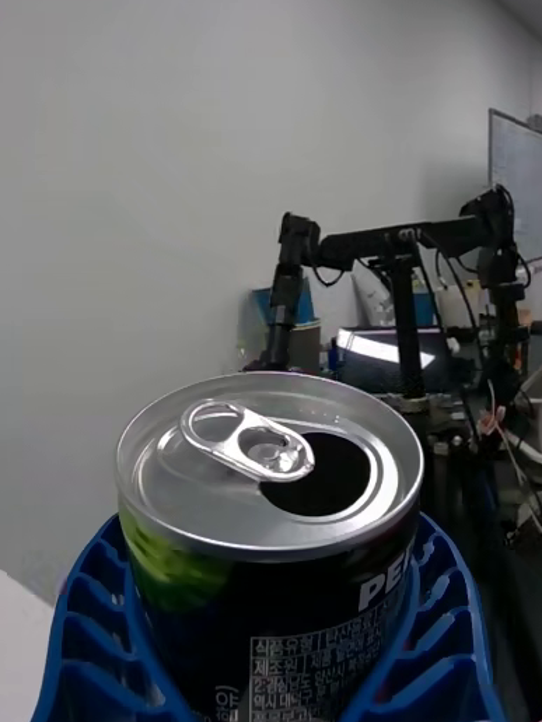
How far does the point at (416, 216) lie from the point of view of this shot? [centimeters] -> 292 cm
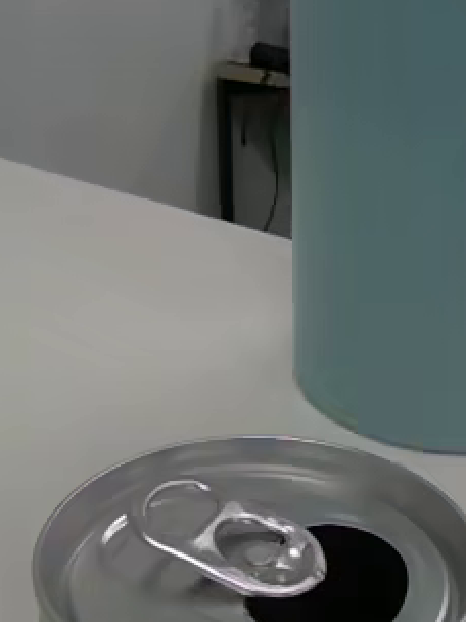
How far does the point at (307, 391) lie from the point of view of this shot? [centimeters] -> 38 cm
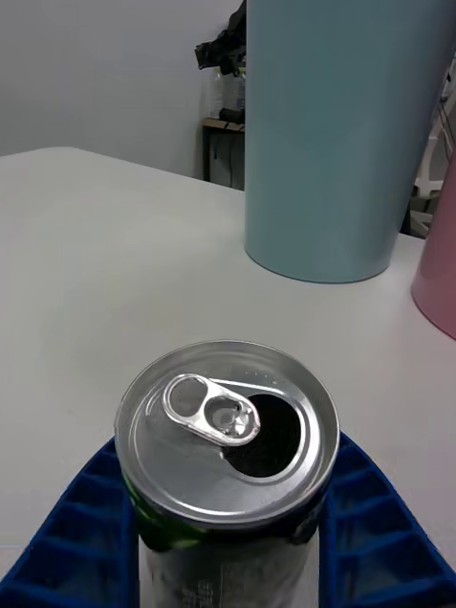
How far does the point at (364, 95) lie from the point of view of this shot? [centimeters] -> 25 cm
